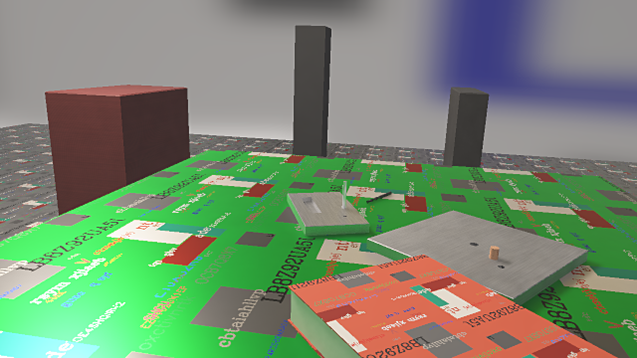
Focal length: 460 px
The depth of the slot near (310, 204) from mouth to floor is 0.6 centimeters.
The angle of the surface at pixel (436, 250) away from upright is 90°.
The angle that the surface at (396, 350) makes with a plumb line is 90°.
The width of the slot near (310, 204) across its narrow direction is 1.3 centimeters.
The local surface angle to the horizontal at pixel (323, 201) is 0°.
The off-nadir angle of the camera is 75°.
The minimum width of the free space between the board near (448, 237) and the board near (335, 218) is 2.8 centimeters.
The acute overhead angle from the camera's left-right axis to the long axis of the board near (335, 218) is 77°.
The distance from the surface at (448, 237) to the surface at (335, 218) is 12.0 centimeters.
